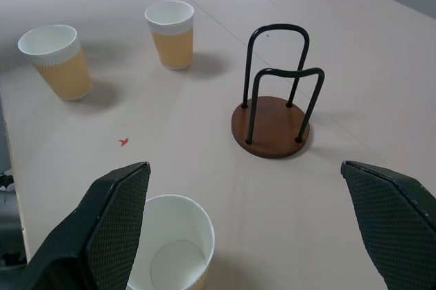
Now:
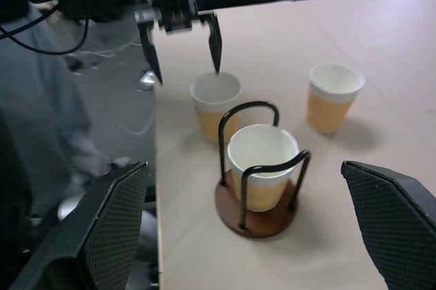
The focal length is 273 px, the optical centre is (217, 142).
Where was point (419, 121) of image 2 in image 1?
[260, 44]
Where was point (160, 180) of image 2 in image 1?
[14, 149]
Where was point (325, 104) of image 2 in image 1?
[167, 39]
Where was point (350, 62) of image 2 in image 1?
[200, 6]
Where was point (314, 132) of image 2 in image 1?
[170, 70]
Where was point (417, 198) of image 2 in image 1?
on the gripper
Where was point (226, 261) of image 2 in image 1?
hidden
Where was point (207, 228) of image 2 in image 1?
[71, 178]
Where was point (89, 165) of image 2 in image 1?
out of view
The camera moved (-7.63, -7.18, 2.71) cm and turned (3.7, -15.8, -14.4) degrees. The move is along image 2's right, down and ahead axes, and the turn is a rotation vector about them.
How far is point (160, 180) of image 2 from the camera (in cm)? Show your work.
Match in image 1: (14, 149)
Lens distortion: small
Corrected for the turn = (14, 149) rotated by (-3.7, 15.8, 14.4) degrees = (114, 129)
Shift in y = 129 − 180 = -51 px
Pixels from centre = 129 − 142 = -13 px
Depth = (focal length × move down − pixels from centre × move ahead) / shift = (273 × (-7.18) − (-13) × 2.71) / (-51) = (-1960.14 − (-35.23)) / (-51) = -1924.91 / (-51) = 37.7 cm
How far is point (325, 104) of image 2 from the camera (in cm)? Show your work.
Match in image 1: (167, 39)
Lens distortion: small
Corrected for the turn = (167, 39) rotated by (-3.7, 15.8, 14.4) degrees = (267, 59)
Shift in x = 267 − 325 = -58 px
Pixels from centre = 267 − 217 = 50 px
Depth = (focal length × move right − pixels from centre × move ahead) / shift = (273 × (-7.63) − 50 × 2.71) / (-58) = (-2082.99 − 135.5) / (-58) = -2218.49 / (-58) = 38.2 cm
